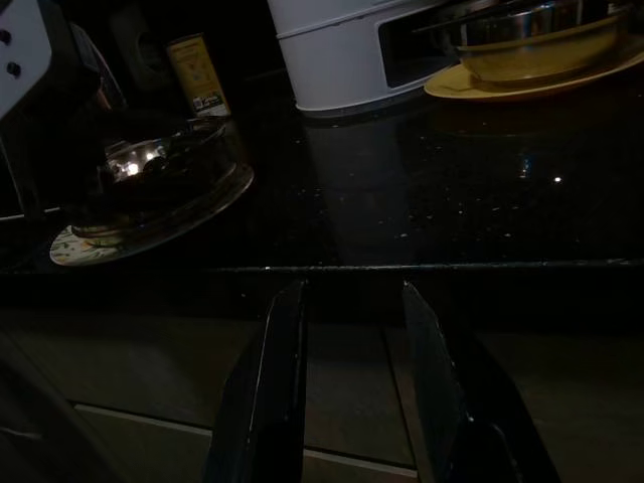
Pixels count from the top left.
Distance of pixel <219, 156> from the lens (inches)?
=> That's 13.9 in.
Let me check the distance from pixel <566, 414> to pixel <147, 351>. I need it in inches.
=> About 14.5 in apart.
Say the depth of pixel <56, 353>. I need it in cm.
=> About 49.4 cm from the camera.
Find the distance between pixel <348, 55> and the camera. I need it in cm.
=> Maybe 49.8 cm.
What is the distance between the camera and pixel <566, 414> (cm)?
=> Approximately 25.3 cm.
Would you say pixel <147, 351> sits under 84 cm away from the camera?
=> Yes.
